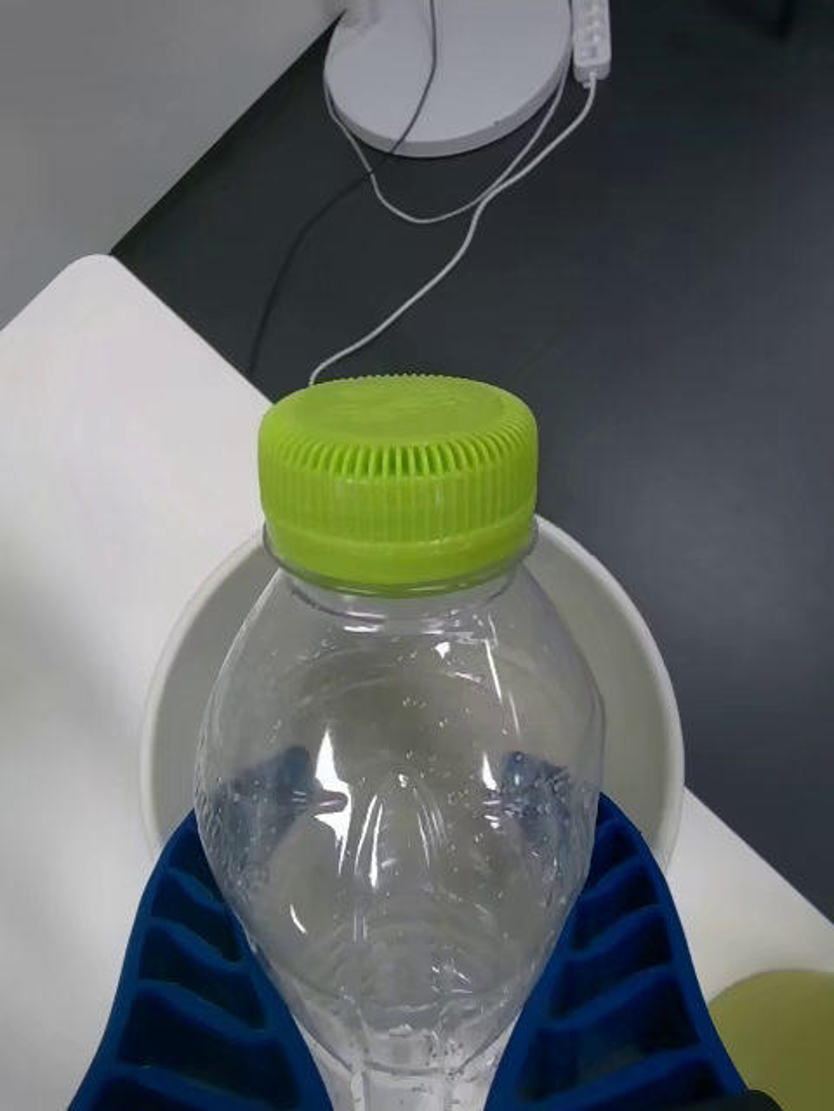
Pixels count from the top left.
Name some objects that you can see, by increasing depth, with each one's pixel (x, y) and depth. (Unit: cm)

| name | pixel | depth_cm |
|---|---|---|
| white bowl | [643, 766] | 25.2 |
| white power strip | [591, 18] | 152.9 |
| white round base | [499, 61] | 155.0 |

